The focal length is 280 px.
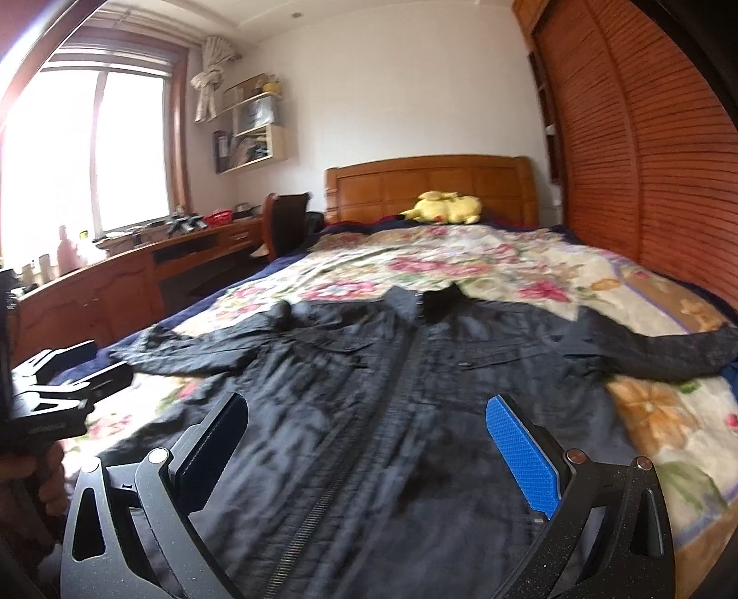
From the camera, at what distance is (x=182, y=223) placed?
1.448 meters

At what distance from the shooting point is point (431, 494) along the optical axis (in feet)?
0.547

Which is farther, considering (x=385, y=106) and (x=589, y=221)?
(x=385, y=106)

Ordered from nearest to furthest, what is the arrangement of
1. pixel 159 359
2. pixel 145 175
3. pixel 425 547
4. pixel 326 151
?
pixel 425 547 → pixel 159 359 → pixel 145 175 → pixel 326 151

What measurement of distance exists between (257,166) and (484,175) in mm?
1697

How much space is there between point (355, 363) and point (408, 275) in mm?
498

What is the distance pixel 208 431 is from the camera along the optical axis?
0.082 metres

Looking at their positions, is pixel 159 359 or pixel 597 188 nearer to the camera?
pixel 159 359

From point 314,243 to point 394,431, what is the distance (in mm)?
1564

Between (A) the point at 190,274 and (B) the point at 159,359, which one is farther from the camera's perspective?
(A) the point at 190,274

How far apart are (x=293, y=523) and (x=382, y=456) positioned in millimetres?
85

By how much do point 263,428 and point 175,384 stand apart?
210 mm

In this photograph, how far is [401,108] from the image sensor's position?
163.3 cm

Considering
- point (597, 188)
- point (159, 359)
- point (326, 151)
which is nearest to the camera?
point (159, 359)

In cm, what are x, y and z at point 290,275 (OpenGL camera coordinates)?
(-23.7, 15.6, -97.8)

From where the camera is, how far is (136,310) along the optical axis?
3.564 feet

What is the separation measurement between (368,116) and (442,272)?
1623 mm

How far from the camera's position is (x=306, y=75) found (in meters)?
1.682

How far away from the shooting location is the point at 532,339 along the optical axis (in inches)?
12.87

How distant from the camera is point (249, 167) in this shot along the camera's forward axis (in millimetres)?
2004

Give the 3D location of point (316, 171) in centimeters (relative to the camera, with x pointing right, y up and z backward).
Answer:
(-32.7, 112.4, -198.3)

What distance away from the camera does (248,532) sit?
14.7cm

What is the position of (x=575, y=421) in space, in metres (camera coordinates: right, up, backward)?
(0.187, -0.087, -0.194)
